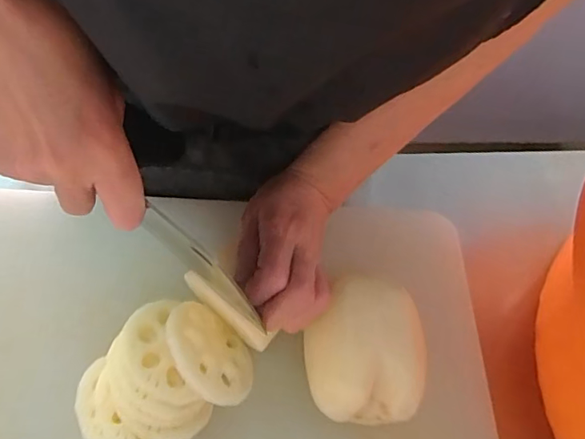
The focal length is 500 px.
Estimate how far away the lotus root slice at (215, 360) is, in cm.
34.0
